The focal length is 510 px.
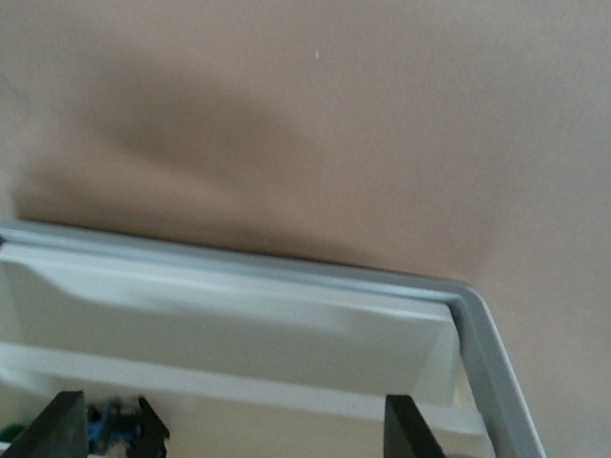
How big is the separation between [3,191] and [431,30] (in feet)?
0.770

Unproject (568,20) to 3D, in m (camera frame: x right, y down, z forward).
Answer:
(0.104, -0.083, 0.208)

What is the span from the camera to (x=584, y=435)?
1.217 feet

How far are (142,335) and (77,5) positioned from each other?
0.183 m

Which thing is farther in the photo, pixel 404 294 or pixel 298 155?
pixel 404 294

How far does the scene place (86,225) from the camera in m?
0.280

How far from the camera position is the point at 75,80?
0.753 ft

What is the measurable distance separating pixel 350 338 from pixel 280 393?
0.259 ft

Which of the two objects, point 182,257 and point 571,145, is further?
point 182,257

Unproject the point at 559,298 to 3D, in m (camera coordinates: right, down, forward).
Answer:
(0.144, 0.039, 0.298)

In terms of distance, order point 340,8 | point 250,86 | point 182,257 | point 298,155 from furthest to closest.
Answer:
point 182,257, point 298,155, point 250,86, point 340,8

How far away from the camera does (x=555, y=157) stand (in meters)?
0.245

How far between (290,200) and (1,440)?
0.183 meters

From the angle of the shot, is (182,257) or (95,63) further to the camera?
(182,257)

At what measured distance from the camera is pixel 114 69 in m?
0.226

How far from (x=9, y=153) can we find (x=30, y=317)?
0.097 m

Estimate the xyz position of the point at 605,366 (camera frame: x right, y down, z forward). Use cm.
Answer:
(18.7, 8.6, 32.9)

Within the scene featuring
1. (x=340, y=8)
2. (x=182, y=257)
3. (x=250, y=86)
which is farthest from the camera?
(x=182, y=257)

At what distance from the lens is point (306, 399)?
0.727 ft

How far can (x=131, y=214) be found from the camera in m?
0.275

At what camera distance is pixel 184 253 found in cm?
27.5

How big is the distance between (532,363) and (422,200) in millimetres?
147

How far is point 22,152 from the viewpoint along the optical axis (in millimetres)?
253
